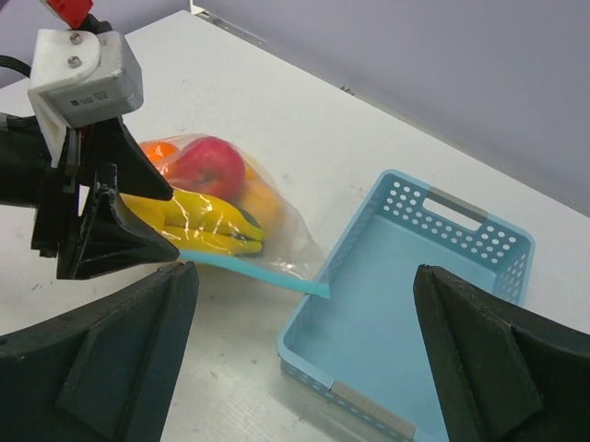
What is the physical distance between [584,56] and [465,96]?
18.1 cm

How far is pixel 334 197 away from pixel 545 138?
1.202 feet

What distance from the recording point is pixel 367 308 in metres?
0.494

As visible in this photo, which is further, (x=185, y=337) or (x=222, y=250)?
(x=222, y=250)

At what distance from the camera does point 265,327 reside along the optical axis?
467 millimetres

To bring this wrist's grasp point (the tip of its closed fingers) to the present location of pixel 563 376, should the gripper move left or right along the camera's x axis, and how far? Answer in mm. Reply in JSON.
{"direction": "right", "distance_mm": 39}

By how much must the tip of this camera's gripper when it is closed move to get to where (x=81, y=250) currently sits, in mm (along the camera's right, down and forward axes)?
(-141, 1, 114)

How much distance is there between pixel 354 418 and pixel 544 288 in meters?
0.329

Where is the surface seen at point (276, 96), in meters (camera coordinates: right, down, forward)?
(-0.034, -0.231, 0.742)

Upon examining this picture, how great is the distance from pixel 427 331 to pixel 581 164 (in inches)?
26.02

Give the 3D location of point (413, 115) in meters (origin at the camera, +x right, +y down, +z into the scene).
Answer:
(0.229, -0.204, 0.762)

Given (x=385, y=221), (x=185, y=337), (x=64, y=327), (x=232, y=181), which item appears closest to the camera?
(x=64, y=327)

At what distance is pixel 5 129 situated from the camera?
242 millimetres

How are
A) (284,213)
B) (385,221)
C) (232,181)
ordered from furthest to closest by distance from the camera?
(385,221), (284,213), (232,181)

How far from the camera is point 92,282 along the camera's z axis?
482 millimetres

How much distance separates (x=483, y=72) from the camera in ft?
2.059

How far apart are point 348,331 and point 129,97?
35.6cm

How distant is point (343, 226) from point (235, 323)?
20.4 centimetres

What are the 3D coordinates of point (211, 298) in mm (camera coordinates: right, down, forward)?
(-99, 93, 484)

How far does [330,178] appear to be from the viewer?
62.6 centimetres

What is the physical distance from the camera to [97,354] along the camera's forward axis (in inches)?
3.22

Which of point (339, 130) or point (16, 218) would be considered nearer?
point (16, 218)

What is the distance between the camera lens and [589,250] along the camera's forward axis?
589 mm

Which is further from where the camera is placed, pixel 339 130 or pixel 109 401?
pixel 339 130

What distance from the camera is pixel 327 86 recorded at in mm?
779

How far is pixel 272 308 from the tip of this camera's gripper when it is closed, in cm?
34.5

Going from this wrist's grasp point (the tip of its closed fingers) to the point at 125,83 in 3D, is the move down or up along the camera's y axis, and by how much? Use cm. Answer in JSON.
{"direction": "up", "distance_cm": 9.1}
